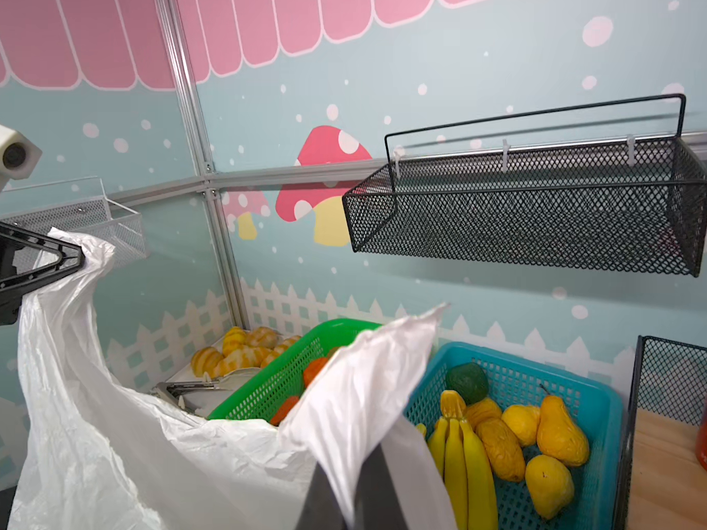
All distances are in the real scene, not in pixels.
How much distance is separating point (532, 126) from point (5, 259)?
0.586 metres

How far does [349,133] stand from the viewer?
0.639 meters

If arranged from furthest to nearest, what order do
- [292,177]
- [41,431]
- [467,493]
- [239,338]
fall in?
[239,338] → [292,177] → [467,493] → [41,431]

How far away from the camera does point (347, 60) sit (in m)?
0.594

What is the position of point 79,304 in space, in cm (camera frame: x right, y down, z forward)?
(-20.0, 2.7, 25.3)

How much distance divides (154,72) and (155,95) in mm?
47

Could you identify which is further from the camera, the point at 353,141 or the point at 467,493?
the point at 353,141

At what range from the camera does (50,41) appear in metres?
0.606

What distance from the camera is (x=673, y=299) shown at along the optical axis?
462 millimetres

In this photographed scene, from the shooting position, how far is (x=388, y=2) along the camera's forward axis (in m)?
0.528

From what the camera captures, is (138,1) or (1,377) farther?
(138,1)

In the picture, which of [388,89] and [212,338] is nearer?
[388,89]

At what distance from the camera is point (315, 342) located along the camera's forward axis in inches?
30.23

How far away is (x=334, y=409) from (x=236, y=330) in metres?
0.913

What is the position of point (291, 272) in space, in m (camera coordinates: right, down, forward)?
(-0.152, 0.016, 0.850)

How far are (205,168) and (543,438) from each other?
867 millimetres

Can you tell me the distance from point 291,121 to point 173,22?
37.3 cm

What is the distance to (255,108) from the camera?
0.740 metres

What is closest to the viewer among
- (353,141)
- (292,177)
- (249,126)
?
(353,141)

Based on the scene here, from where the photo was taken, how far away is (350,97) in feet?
2.016

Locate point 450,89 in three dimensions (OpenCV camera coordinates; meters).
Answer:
(0.151, -0.256, 0.522)

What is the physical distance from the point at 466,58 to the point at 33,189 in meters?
0.765

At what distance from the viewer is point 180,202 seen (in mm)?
837
